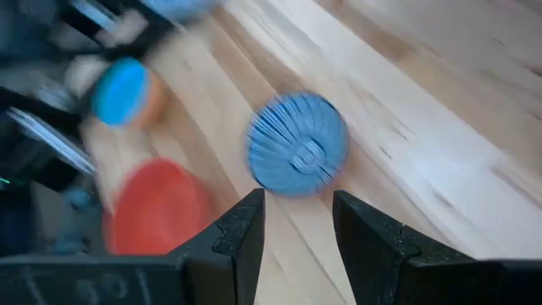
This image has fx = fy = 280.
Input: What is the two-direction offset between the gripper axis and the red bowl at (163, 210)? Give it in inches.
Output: left 7 in, down 7 in
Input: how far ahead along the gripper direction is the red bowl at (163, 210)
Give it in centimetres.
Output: 26 cm
